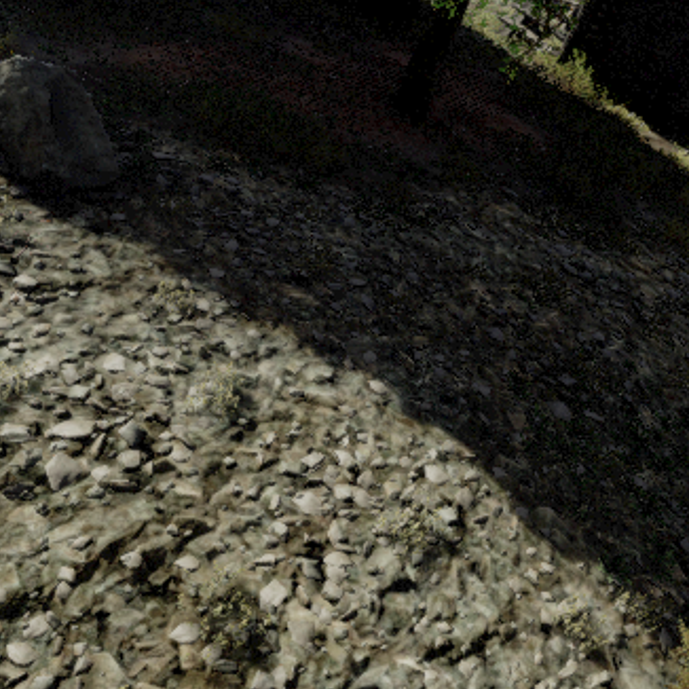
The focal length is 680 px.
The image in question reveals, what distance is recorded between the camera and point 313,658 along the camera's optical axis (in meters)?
3.77

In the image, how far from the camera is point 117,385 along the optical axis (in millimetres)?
4843

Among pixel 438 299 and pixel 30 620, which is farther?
pixel 438 299

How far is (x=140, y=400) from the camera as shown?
4.84m

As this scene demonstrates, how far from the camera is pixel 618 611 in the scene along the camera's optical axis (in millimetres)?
4564

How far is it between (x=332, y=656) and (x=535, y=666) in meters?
1.32

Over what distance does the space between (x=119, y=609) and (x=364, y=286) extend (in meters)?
3.75

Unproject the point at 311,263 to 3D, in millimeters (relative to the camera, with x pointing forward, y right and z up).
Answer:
(6666, -263, 778)

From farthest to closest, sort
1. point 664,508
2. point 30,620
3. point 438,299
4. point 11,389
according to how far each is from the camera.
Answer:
point 438,299 → point 664,508 → point 11,389 → point 30,620

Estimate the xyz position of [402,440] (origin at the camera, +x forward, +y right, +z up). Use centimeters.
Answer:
(523, 48, -75)

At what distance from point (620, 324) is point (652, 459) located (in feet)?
7.41

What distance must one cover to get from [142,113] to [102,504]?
5.02 m

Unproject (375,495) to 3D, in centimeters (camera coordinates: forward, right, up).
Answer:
(475, 24, -106)

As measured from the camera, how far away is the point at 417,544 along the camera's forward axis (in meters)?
4.50

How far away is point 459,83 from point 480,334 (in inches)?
295

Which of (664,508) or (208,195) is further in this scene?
(208,195)

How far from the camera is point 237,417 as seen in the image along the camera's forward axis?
4.95 meters

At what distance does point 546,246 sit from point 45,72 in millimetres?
5691

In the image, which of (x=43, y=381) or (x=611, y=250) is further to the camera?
(x=611, y=250)

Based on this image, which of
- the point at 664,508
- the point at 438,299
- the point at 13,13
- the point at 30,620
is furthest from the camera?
the point at 13,13

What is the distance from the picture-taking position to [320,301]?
6263 millimetres

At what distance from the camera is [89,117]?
6.39m

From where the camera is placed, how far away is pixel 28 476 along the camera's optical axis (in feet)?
13.8
